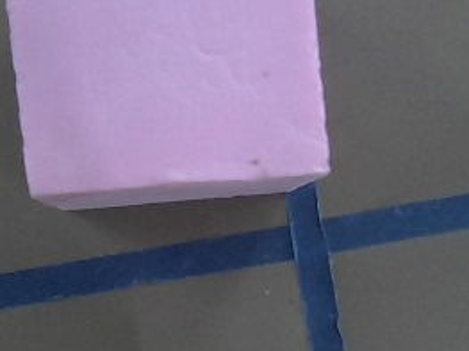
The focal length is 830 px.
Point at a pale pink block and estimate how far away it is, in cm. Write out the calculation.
Location: (161, 2)
Edges: (13, 58), (315, 29)
Size in pixels = √((315 - 13)² + (58 - 29)²) = 303 px
Actual size ≈ 6.0 cm
Depth = focal length × actual size / size in pixels = 830 × 6.0 / 303 = 16.4 cm
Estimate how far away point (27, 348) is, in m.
0.23
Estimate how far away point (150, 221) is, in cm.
22.4
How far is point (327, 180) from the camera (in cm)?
22.7
